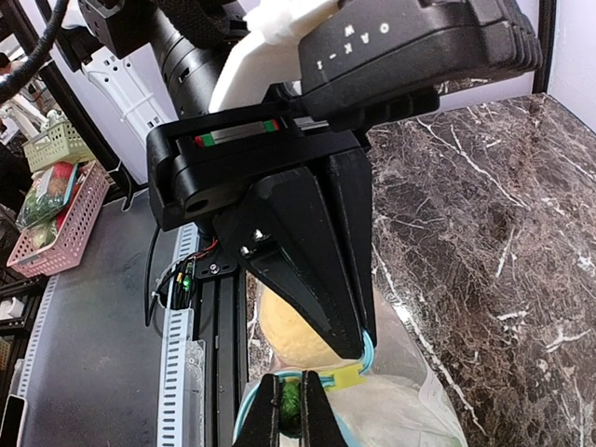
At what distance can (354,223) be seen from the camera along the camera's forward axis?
0.373 ft

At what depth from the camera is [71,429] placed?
0.335 metres

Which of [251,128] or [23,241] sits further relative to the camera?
[23,241]

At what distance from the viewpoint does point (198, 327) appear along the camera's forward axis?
406 millimetres

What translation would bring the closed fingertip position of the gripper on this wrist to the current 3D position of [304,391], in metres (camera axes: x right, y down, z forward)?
(0.004, -0.006, -0.014)

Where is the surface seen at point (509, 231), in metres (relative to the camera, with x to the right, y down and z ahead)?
(0.298, 0.010, 0.361)

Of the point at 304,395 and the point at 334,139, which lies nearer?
the point at 304,395

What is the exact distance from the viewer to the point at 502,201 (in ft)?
1.291

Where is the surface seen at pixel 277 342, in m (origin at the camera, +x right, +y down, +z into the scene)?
(-0.007, 0.062, 0.161)

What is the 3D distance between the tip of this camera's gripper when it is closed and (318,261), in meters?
0.043

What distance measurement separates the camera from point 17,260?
522 mm

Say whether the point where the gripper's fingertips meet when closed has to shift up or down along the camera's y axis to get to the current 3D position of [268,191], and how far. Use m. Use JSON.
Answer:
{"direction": "up", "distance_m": 0.062}

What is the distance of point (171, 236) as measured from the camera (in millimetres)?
542

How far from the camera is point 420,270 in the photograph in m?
0.371

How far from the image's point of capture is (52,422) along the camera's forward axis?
1.140 ft

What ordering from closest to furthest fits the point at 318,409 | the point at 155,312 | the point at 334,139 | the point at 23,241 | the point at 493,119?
the point at 318,409 → the point at 334,139 → the point at 155,312 → the point at 493,119 → the point at 23,241

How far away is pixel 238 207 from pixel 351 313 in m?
0.057

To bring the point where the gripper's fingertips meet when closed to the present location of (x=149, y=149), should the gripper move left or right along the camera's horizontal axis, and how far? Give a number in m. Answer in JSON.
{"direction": "left", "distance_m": 0.045}

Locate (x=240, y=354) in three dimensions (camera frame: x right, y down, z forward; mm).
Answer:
(-59, 159, 365)

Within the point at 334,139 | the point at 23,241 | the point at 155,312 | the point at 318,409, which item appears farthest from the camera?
the point at 23,241

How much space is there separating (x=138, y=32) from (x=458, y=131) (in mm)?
543

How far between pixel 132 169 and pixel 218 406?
0.544 meters

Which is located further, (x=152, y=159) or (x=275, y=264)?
(x=275, y=264)

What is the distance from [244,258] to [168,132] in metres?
0.067

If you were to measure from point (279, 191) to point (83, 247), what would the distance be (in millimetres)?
668

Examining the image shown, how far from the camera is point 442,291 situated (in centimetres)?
34.4

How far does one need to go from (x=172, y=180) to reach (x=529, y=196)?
0.490 meters
